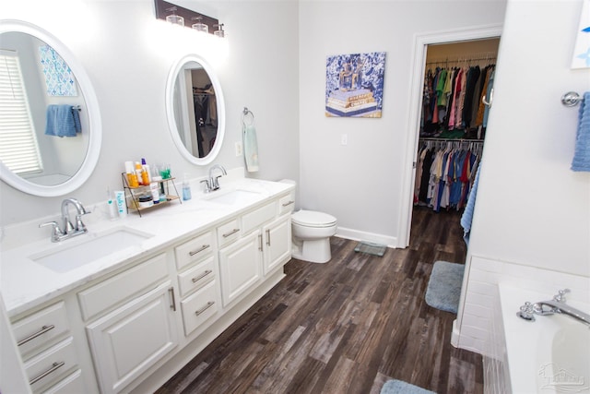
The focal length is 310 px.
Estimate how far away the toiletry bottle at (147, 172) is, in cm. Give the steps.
Edge pixels: (144, 158), (147, 184)
Actual span ≈ 16.2 cm
Apparent span = √((147 − 144)² + (184 − 158)²) = 26 px
Distance = focal length × actual span / apparent span = 310 × 16.2 / 26 = 193.2 cm
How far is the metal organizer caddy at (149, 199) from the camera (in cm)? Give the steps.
Edge pixels: (124, 194), (179, 195)
Actual span ≈ 33.5 cm
Apparent span = √((179 − 124)² + (195 − 194)²) = 55 px
Distance = focal length × actual span / apparent span = 310 × 33.5 / 55 = 188.8 cm
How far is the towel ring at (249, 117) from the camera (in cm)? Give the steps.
Edge pixels: (247, 107), (247, 124)
Actual span ≈ 15.0 cm
Apparent span = 124 − 107 = 17 px
Distance = focal length × actual span / apparent span = 310 × 15.0 / 17 = 273.5 cm
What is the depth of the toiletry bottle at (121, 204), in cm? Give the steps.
Edge pixels: (119, 190), (123, 217)
Actual span ≈ 15.5 cm
Apparent span = √((123 − 119)² + (217 − 190)²) = 27 px
Distance = focal length × actual span / apparent span = 310 × 15.5 / 27 = 178.0 cm
